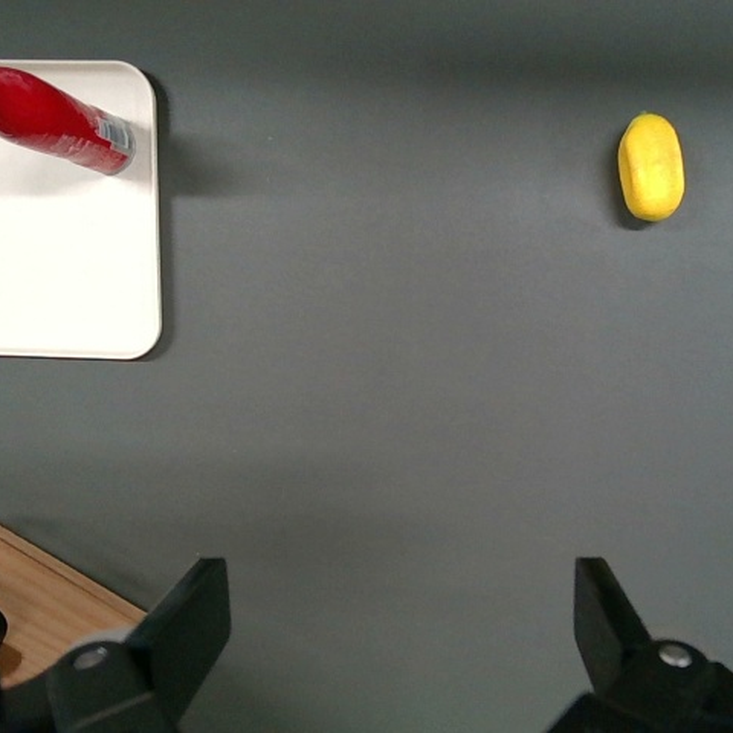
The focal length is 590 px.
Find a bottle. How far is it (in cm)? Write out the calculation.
Position in the image: (40, 112)
Edge pixels: (16, 144), (44, 81)
Span in pixels = √((44 − 16)² + (144 − 81)²) = 69 px
Physical span ≈ 4.9 cm
Depth = focal length × physical span ÷ span in pixels = 590 × 4.9 ÷ 69 = 41.9 cm
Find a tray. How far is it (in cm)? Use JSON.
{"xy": [43, 258], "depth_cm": 53.3}
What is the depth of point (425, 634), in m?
0.56
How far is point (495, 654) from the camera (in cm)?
56.5
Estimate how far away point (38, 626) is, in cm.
50.1
